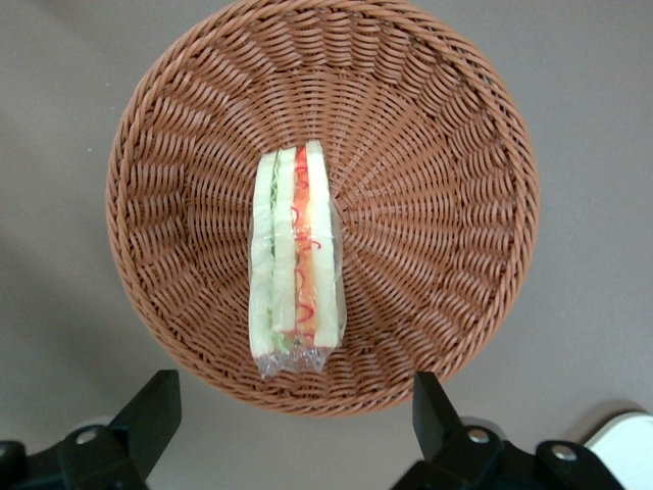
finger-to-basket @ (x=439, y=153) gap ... 0.203 meters
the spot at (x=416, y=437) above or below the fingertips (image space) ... below
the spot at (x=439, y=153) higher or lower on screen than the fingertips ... higher
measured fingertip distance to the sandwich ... 0.078 meters
